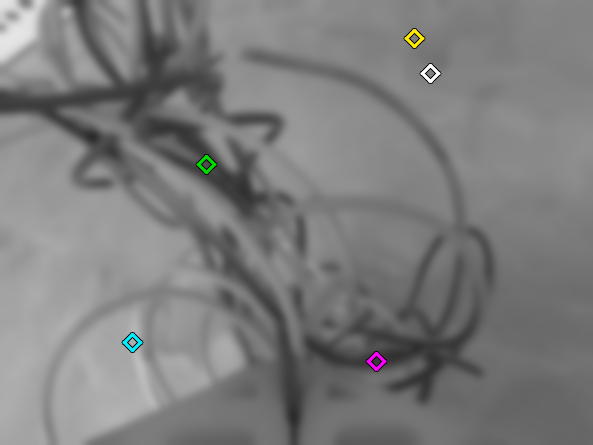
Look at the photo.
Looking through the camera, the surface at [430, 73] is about 14.9 cm away.
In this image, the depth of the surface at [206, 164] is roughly 9.1 cm.
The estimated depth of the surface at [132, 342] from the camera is 19.1 cm.
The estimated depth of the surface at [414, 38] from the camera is 15.6 cm.
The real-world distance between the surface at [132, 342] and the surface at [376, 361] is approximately 11.5 cm.
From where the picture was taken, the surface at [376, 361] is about 10.3 cm away.
